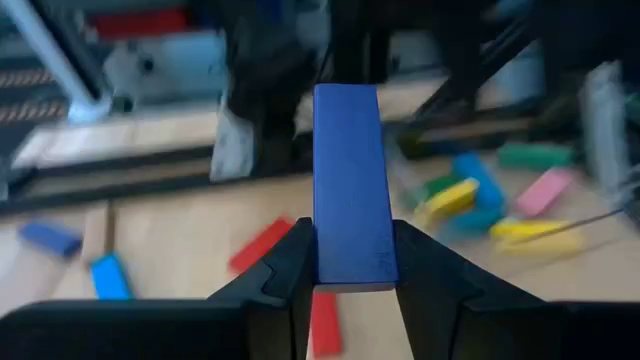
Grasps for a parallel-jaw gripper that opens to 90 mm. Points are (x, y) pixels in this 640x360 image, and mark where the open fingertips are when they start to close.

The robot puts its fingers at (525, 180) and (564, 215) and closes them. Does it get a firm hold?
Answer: Yes

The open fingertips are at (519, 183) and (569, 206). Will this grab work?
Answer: Yes

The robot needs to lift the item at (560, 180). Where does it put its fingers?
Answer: [[520, 186], [563, 210]]

